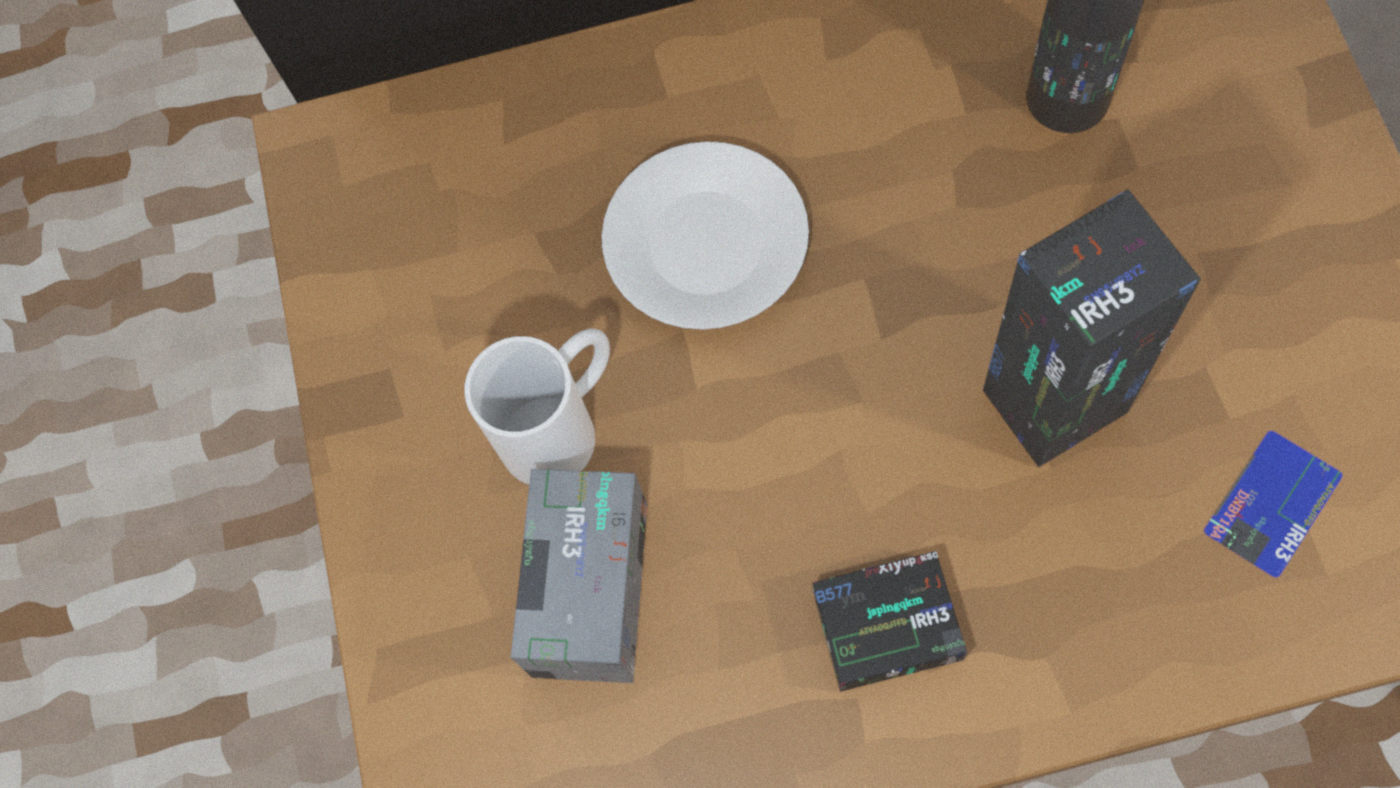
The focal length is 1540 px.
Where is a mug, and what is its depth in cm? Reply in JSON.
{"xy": [530, 397], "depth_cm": 105.3}
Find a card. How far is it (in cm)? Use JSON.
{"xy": [1273, 503], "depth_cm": 99.7}
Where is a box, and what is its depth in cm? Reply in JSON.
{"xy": [888, 621], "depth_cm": 96.4}
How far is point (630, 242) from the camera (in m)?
1.09
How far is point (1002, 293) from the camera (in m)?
1.06
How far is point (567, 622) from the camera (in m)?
0.93
